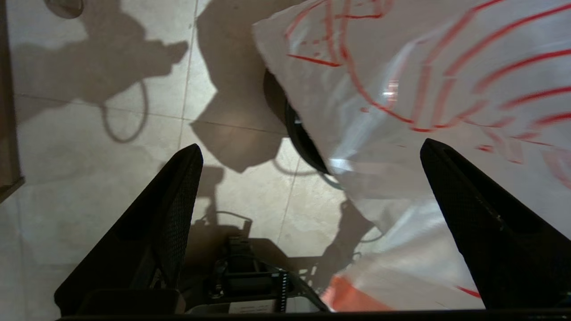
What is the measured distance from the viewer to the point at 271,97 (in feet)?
2.28

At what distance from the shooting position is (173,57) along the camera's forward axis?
0.61m

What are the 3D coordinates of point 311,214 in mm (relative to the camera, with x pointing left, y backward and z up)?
(-76, -865, -152)

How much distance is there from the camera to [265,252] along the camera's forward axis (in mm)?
864

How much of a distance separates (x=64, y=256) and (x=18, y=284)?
119mm

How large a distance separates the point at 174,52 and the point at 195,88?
0.274 feet

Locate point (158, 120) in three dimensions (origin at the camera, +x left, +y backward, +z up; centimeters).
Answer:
(28.5, -64.4, 9.6)

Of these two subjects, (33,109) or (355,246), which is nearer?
(33,109)

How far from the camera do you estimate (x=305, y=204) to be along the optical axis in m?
0.85

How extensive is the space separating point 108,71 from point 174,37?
0.488ft

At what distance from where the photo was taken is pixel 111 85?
59.4 cm

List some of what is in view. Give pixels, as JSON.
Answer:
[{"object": "bin", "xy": [303, 137]}]

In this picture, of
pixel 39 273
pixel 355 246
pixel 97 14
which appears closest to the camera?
pixel 97 14

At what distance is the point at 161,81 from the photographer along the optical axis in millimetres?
619

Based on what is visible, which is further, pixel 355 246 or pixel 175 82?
pixel 355 246

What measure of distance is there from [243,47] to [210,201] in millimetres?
385

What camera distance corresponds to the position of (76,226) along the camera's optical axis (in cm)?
67.4

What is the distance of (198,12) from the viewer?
0.59 m
